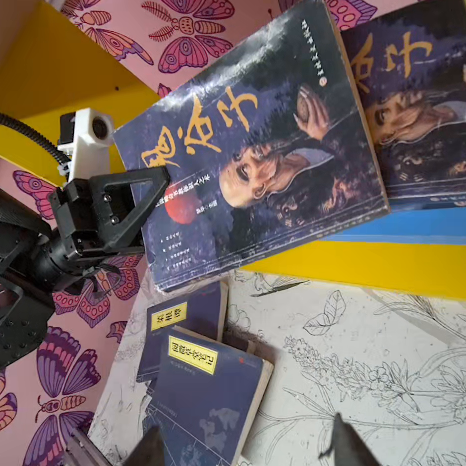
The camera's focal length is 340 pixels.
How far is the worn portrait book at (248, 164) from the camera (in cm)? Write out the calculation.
True span ≈ 14.5 cm
Opposite edges: (212, 63), (280, 251)
Apparent span = √((280 - 212)² + (251 - 63)²) = 200 px
Depth = focal length × true span / apparent span = 340 × 14.5 / 200 = 24.6 cm
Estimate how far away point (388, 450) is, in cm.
31.9
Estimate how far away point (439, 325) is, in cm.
32.9
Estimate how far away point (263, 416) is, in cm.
43.0
